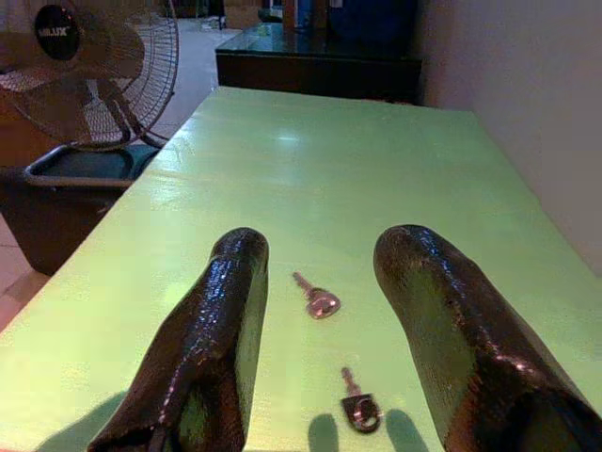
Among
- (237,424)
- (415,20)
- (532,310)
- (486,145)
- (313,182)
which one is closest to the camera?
(237,424)

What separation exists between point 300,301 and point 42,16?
30.30 inches

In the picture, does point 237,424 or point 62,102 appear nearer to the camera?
point 237,424

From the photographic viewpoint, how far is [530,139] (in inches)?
18.35

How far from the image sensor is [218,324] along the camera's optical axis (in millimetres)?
63

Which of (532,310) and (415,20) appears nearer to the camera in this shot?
(532,310)

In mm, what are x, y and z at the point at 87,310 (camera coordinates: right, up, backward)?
(-154, -65, -275)

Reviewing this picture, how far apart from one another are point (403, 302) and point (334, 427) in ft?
0.515

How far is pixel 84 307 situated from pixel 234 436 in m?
0.259

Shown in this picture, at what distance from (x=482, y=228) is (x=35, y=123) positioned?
0.905 meters

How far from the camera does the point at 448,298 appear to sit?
7.1 centimetres

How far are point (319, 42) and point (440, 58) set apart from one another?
1.207ft

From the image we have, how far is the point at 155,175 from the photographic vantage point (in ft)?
1.433

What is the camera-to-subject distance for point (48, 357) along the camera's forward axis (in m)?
0.244

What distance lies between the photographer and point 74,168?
2.969ft

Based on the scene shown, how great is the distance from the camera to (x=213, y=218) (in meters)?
0.374

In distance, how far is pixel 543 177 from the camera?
1.426 ft

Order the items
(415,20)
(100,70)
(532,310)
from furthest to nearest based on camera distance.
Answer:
(415,20) > (100,70) > (532,310)

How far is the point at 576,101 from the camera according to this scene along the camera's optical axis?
388mm

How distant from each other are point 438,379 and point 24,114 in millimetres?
997

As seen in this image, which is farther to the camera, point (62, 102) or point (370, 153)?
point (62, 102)

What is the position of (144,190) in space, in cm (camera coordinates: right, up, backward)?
(-16.8, 3.2, -41.0)

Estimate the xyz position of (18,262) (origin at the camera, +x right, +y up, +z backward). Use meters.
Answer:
(-0.793, -0.118, -1.074)
